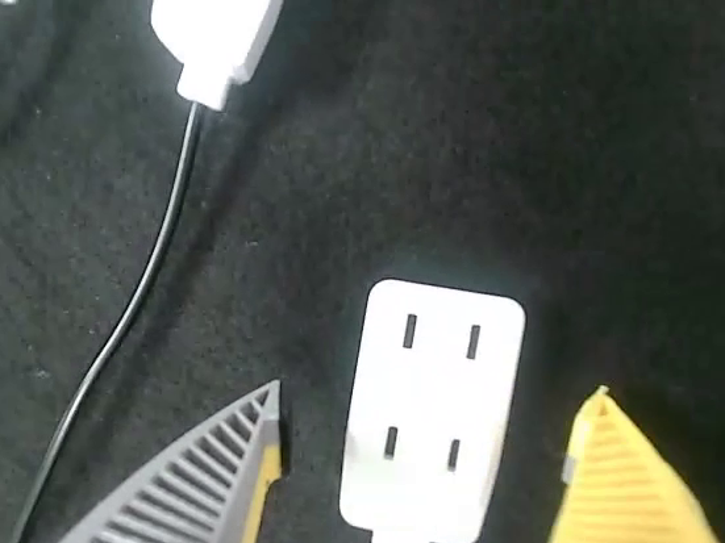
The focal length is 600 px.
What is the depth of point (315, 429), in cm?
13.9
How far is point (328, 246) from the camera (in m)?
0.135
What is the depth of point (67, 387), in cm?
15.0
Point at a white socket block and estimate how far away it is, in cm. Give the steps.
Location: (430, 414)
Opposite edges: (349, 413), (503, 439)
Span in pixels = sqrt((503 - 349)**2 + (439 - 413)**2) = 156 px
Physical span ~ 3.0 cm
Depth = focal length * physical span / span in pixels = 600 * 3.0 / 156 = 11.5 cm
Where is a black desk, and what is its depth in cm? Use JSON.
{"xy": [595, 158], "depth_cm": 12.4}
